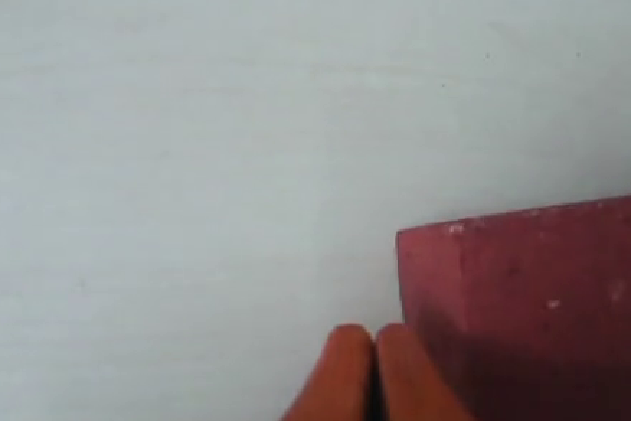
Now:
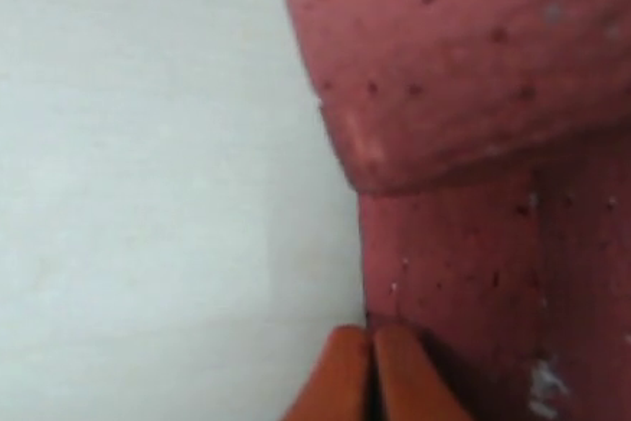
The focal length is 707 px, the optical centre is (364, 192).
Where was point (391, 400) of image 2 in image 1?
on the gripper
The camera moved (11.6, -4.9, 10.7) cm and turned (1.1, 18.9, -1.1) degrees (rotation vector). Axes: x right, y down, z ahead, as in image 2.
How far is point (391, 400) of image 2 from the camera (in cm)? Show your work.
Match in image 1: it moves with the camera, so can't triangulate
Depth by eye ~ 9.0 cm
